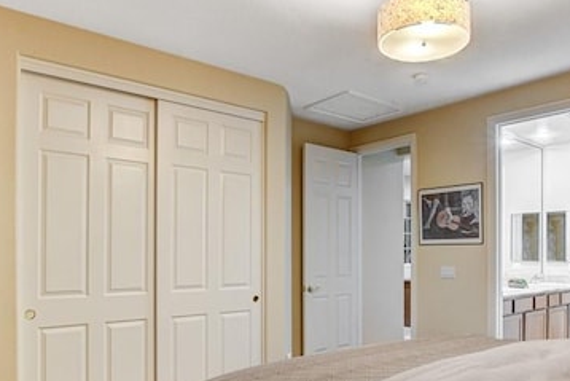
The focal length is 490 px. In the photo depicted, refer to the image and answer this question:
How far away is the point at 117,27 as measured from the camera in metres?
3.15

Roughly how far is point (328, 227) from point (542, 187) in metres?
2.72

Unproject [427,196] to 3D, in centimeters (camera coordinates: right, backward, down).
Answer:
(132, -442, 6)

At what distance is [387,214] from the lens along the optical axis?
5.31 metres

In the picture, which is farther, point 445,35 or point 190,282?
point 190,282

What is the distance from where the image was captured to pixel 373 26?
9.74 ft

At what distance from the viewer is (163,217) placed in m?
3.37

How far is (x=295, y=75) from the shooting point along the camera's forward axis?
3808mm

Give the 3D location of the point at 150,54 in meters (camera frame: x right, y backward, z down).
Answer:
(-0.87, -3.43, -0.87)

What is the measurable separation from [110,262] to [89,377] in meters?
0.72

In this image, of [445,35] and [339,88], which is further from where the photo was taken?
[339,88]

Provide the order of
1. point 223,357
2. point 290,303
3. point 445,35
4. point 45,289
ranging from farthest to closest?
point 290,303 > point 223,357 > point 45,289 > point 445,35

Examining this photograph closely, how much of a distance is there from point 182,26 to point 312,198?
2.09m

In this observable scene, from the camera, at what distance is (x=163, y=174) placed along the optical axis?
134 inches

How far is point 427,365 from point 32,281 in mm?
2381

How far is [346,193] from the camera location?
4.98 m

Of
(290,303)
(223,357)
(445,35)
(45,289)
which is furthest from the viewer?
(290,303)

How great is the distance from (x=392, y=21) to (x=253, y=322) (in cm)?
243

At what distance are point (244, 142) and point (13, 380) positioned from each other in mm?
2140

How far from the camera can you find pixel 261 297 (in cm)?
374

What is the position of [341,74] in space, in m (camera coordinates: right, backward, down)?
(0.43, -3.75, -0.85)

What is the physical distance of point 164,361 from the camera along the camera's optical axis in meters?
3.27

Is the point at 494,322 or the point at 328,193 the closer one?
the point at 494,322
